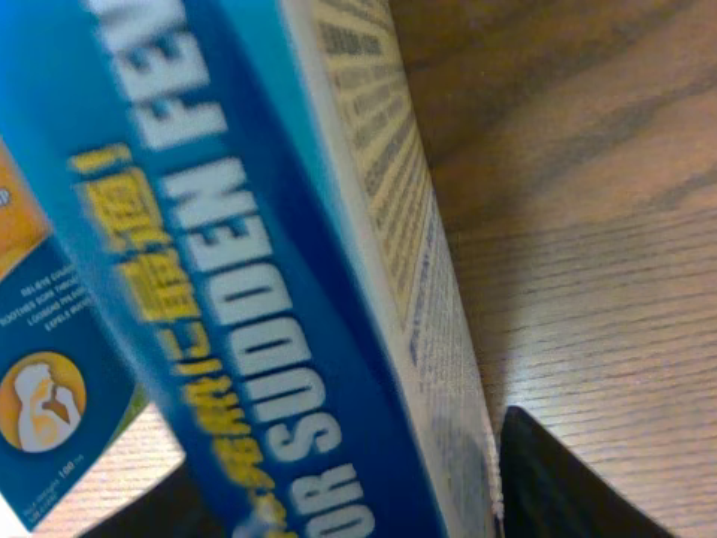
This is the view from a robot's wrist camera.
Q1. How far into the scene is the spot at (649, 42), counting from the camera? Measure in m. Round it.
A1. 0.11 m, roughly.

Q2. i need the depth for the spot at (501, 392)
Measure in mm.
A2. It's 159 mm away.

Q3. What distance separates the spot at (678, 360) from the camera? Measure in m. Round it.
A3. 0.14 m, roughly.

